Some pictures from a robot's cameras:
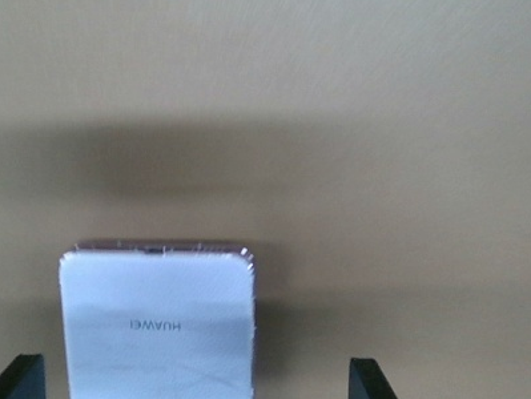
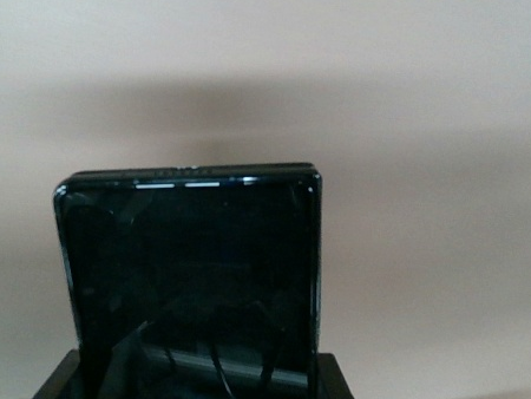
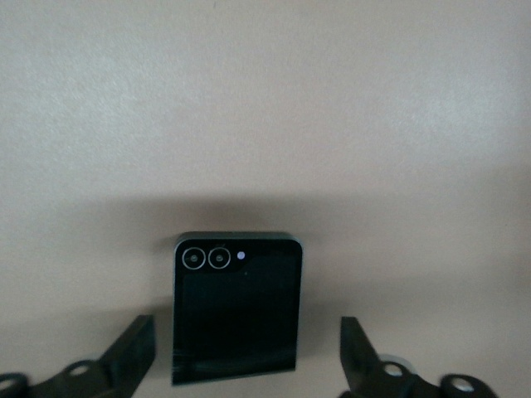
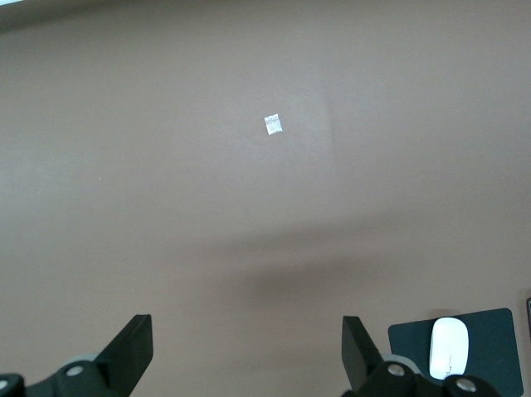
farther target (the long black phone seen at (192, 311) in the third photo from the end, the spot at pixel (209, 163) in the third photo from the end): The spot at pixel (209, 163) in the third photo from the end
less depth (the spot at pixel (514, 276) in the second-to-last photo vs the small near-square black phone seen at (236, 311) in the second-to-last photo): The small near-square black phone seen at (236, 311) in the second-to-last photo
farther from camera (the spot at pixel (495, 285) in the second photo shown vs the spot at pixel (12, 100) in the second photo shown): The spot at pixel (495, 285) in the second photo shown
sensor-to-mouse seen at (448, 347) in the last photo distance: 531 millimeters
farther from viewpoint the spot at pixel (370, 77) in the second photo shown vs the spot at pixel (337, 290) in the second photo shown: The spot at pixel (337, 290) in the second photo shown
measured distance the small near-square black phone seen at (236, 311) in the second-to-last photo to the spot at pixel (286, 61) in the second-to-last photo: 140 millimeters
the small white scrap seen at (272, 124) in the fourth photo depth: 534 millimeters
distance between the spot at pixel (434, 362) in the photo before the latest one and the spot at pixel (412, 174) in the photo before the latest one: 141 millimeters
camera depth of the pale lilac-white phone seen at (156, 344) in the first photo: 193 millimeters
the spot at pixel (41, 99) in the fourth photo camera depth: 564 millimeters
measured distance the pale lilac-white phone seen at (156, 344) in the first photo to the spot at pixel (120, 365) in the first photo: 17 millimeters
